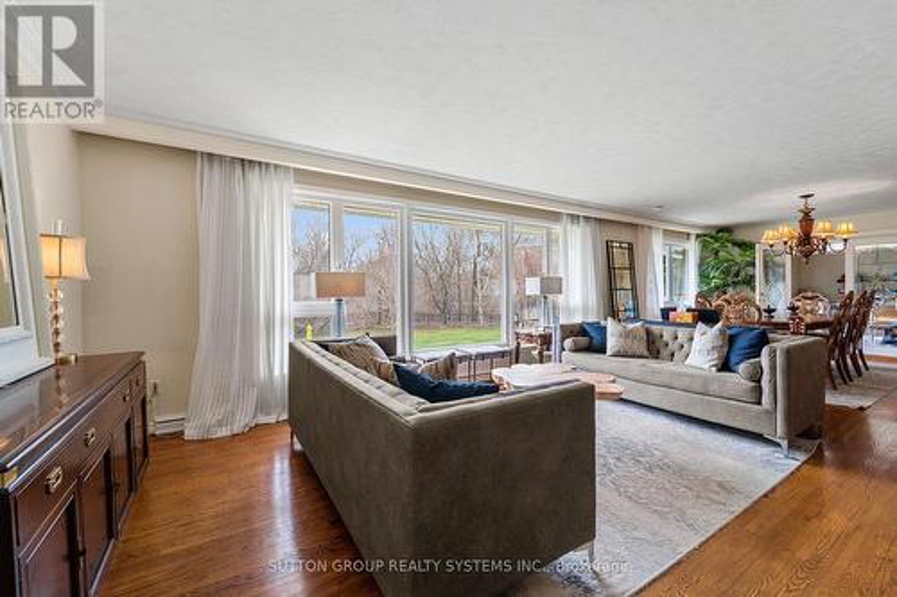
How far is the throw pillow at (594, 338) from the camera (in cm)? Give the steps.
Edges: (595, 321), (595, 352)
Actual size ≈ 36.7 cm
Size in pixels = 352 − 321 = 31 px
Focal length ≈ 390 px
Distance from the camera = focal length × actual size / size in pixels = 390 × 36.7 / 31 = 461.7 cm
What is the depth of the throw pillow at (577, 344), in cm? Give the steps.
Edges: (562, 344), (589, 343)
Actual size ≈ 31.7 cm
Size in pixels = √((589 − 562)² + (344 − 343)²) = 27 px
Distance from the camera = focal length × actual size / size in pixels = 390 × 31.7 / 27 = 457.9 cm
